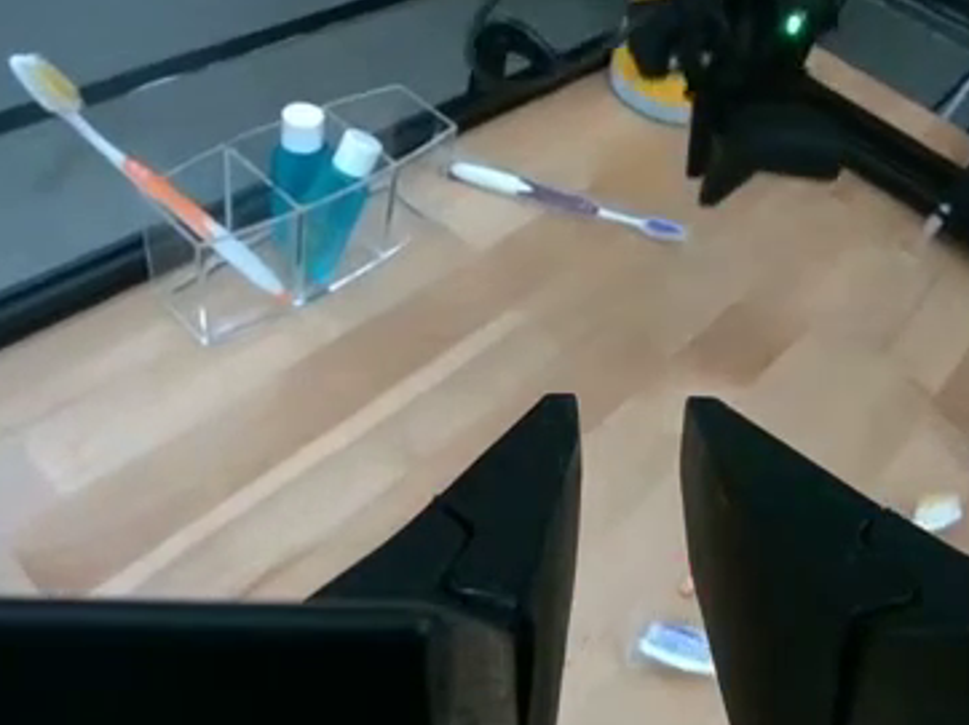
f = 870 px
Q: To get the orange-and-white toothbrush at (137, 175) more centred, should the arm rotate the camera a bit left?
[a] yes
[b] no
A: [a] yes
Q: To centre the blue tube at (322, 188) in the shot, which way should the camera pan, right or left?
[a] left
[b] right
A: [a] left
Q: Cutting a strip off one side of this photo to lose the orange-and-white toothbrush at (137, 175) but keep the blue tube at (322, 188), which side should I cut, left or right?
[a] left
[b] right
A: [a] left
